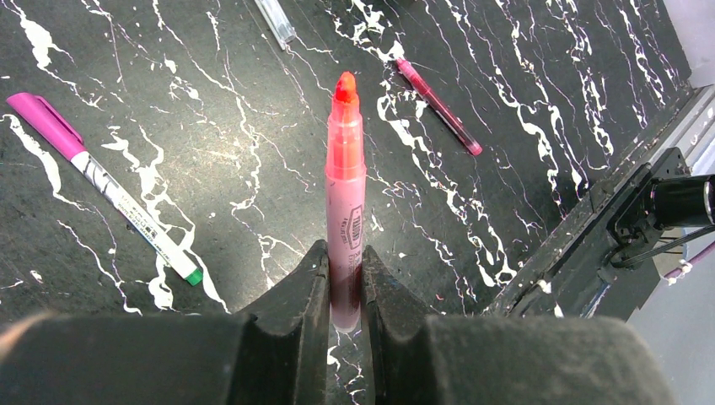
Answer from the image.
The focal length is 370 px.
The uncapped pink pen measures 1.0 cm across.
